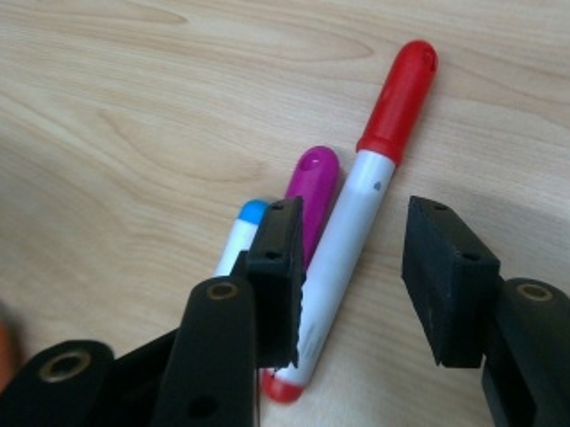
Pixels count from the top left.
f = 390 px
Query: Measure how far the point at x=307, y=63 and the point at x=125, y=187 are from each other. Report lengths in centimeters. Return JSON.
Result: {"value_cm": 10.0}
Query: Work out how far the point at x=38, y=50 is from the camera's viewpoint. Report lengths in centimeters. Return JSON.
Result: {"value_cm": 22.9}
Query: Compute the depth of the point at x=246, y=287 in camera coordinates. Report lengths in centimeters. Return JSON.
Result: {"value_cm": 7.3}
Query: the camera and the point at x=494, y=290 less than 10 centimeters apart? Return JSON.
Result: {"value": true}
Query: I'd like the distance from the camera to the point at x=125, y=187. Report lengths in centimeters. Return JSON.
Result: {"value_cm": 18.5}
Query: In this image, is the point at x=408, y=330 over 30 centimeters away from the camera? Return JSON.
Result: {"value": false}
